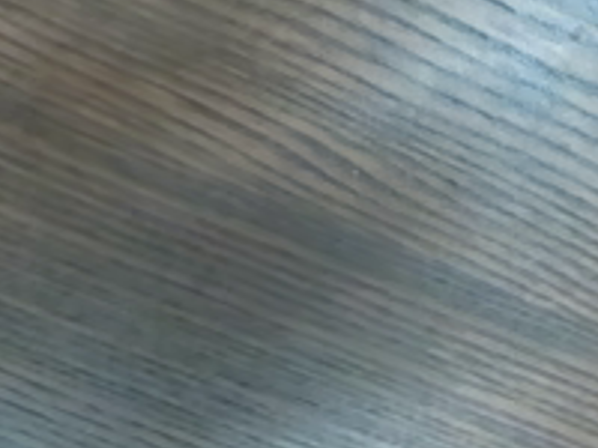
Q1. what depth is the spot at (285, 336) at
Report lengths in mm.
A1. Around 256mm.

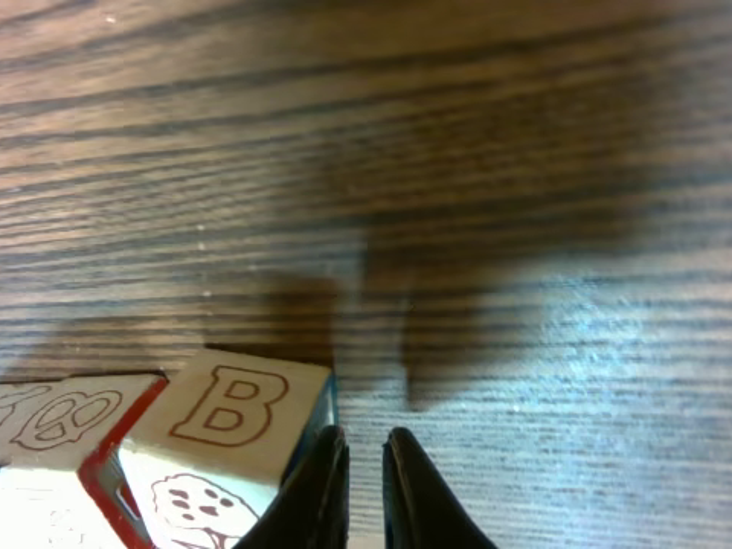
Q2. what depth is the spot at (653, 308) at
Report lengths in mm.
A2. Around 80mm.

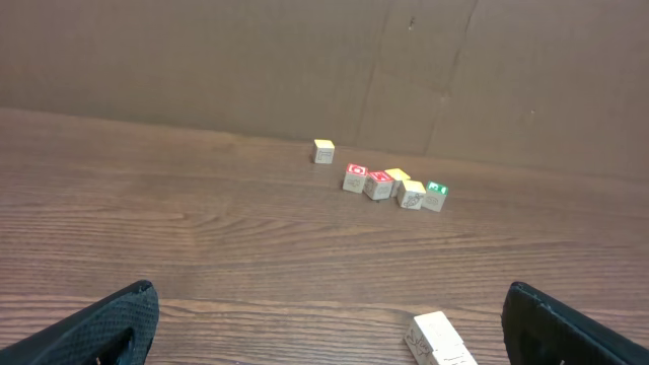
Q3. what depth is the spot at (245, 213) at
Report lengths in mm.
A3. Around 399mm.

